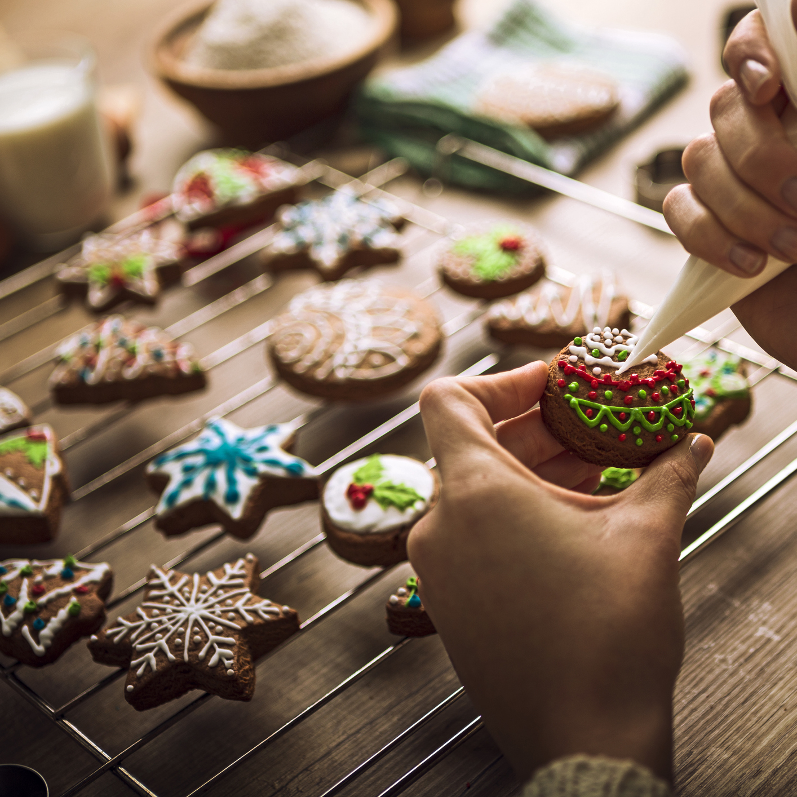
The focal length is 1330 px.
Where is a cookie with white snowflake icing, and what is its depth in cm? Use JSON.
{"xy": [195, 634], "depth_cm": 42.0}
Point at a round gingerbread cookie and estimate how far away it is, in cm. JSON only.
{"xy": [354, 340], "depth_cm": 52.5}
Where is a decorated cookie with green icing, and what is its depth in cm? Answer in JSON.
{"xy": [493, 261], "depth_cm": 55.9}
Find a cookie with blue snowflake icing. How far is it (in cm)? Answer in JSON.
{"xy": [230, 478], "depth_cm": 46.5}
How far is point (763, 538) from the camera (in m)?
0.469
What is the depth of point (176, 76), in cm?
66.4
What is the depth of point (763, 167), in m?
0.364
